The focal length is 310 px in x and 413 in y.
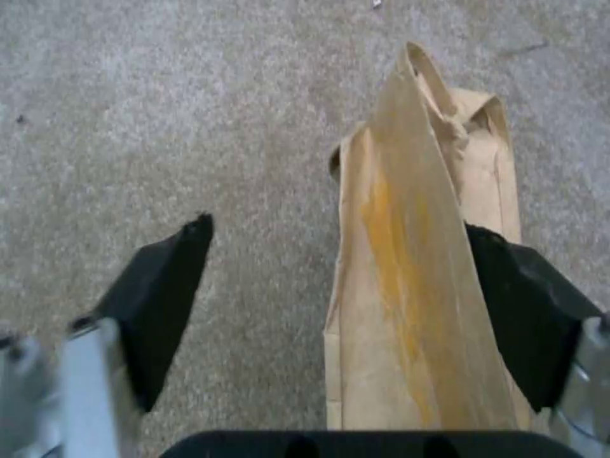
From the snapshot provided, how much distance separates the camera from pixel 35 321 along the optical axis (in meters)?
0.158

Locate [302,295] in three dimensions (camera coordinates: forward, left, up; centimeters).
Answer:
(16.5, 0.1, -2.6)

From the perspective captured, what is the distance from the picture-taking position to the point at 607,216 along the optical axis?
7.34 inches

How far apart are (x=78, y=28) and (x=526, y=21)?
14.46 inches

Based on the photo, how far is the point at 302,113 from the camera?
215 mm

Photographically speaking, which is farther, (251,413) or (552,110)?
(552,110)

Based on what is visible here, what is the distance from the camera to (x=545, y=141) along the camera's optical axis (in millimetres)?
209

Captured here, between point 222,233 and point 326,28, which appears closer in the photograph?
point 222,233

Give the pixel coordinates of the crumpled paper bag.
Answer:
[419, 287]

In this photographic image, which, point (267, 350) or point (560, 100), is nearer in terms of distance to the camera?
point (267, 350)

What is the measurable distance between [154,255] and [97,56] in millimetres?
212

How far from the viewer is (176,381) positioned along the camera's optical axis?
0.148 meters

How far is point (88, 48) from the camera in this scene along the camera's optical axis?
0.238 metres

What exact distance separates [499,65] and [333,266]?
185mm

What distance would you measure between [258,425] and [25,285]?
13.8cm

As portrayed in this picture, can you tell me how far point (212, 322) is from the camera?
0.159m

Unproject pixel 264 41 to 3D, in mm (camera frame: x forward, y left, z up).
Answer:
(244, 33, 113)

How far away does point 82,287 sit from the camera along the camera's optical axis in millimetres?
165
